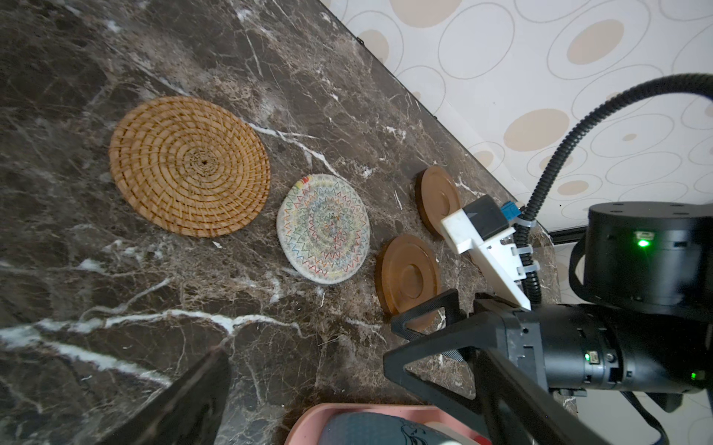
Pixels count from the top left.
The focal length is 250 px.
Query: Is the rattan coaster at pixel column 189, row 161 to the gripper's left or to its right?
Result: left
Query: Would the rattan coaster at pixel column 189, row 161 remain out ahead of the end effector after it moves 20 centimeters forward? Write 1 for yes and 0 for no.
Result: 0
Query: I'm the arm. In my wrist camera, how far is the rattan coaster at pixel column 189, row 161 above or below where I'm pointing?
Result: up 4.2 centimeters
